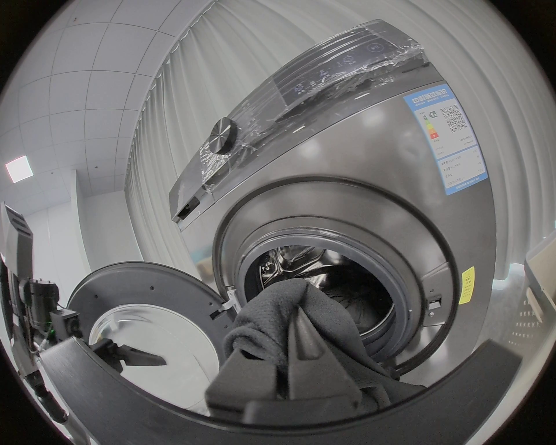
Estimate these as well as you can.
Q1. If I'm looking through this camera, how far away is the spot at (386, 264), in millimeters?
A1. about 156 mm

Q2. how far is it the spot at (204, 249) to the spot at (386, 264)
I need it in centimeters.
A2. about 35.6 cm

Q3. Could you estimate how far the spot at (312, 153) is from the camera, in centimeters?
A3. about 16.3 cm

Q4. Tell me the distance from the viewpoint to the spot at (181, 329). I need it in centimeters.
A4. about 23.7 cm

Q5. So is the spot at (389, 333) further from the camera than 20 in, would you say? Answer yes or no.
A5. no

